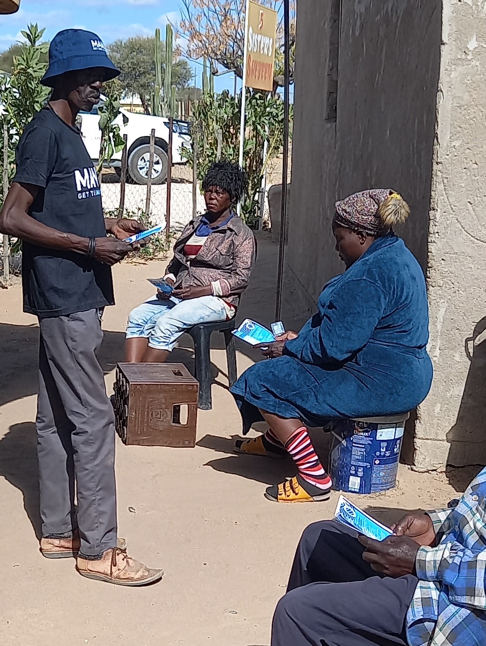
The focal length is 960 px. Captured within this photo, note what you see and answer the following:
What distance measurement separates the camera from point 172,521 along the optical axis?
15.1 feet

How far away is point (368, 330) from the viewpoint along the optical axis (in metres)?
4.67

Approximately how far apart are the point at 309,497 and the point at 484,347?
120 cm

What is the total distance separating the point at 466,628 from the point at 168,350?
4.46 m

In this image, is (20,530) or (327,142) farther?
(327,142)

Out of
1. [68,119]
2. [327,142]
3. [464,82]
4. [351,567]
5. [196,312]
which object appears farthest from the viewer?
[327,142]

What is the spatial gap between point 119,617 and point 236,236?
370cm

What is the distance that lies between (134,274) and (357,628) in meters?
9.84

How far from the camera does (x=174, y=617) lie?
362 centimetres

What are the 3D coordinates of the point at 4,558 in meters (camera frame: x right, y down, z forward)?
(-1.03, 1.01, 4.05)

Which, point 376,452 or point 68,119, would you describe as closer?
point 68,119

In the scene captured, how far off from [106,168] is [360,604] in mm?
18164

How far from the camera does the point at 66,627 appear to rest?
11.4 feet

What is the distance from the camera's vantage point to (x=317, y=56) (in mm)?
9894

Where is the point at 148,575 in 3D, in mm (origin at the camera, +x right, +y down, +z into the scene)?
(-390, 1039, 3895)

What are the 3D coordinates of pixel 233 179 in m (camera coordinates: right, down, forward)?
(-0.07, -1.02, 6.86)

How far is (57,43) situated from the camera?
382 centimetres

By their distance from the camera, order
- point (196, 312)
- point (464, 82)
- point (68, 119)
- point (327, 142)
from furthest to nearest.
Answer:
point (327, 142) > point (196, 312) > point (464, 82) > point (68, 119)

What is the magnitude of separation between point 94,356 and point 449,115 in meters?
2.23

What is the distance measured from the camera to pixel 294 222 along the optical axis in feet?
37.8

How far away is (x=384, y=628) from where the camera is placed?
2.34 m

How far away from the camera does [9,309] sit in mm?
9713
